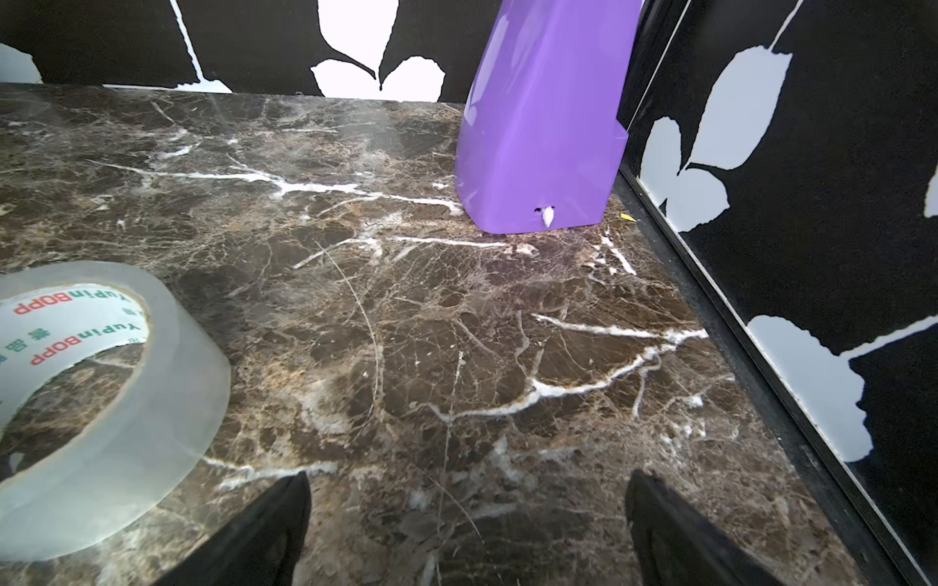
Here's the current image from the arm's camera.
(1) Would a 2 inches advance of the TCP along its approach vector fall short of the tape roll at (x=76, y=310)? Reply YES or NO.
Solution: YES
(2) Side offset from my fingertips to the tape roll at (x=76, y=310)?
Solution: left 17.5 centimeters
